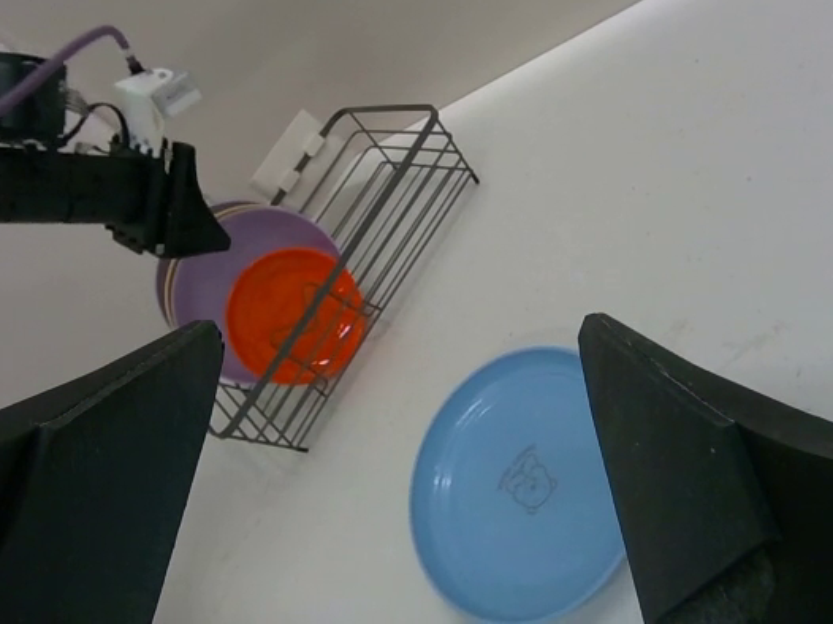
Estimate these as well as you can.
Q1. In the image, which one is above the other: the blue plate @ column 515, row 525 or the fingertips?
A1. In the image, the fingertips are above the blue plate @ column 515, row 525.

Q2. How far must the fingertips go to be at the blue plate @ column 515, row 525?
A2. About 35.5 cm straight-line.

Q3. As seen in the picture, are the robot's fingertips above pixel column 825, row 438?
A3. Yes.

